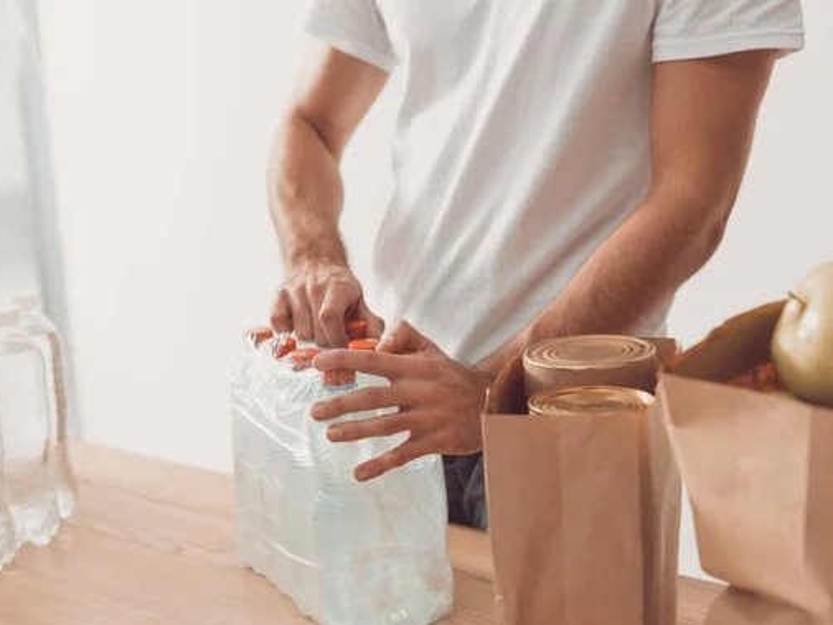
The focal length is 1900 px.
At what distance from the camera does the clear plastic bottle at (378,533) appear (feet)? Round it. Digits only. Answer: 5
